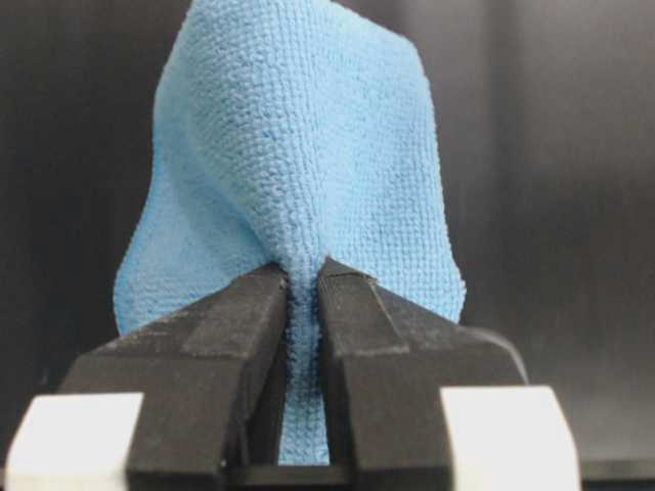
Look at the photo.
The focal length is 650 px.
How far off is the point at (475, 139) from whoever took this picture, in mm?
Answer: Estimated at 369 mm.
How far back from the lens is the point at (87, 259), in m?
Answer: It's about 0.369 m away.
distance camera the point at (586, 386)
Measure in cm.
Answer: That's 35.7 cm.
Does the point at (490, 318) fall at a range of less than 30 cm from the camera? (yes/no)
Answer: No
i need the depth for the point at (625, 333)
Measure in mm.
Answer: Somewhere near 358 mm.
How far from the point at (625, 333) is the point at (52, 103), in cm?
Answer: approx 35.0 cm
